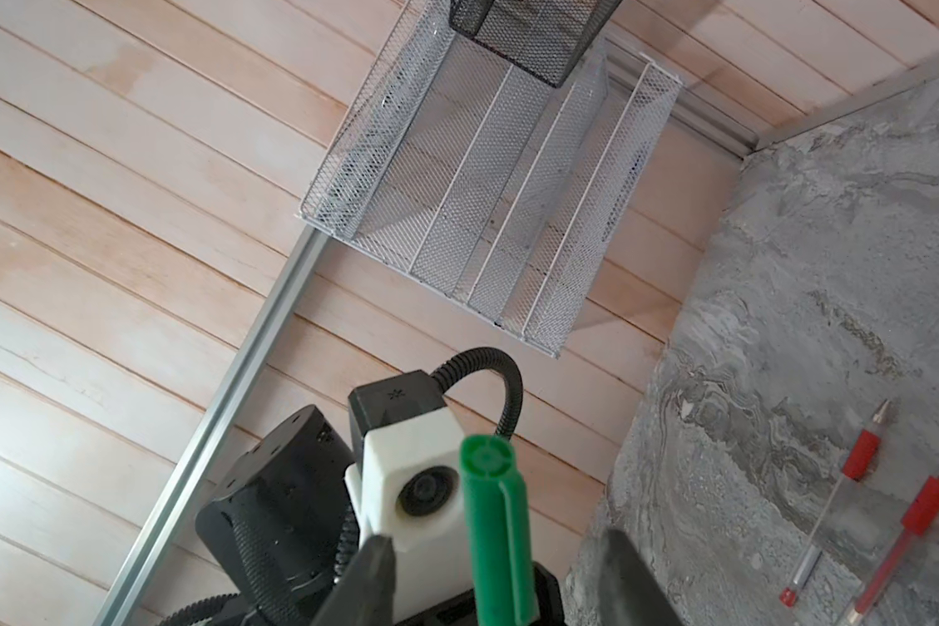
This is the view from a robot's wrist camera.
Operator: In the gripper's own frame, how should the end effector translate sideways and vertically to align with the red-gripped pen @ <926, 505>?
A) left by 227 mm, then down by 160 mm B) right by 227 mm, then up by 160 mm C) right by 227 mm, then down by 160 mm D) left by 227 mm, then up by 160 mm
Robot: C)
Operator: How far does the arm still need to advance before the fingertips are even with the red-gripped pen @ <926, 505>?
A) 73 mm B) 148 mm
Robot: B)
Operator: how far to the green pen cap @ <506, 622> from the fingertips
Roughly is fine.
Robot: 14 mm.
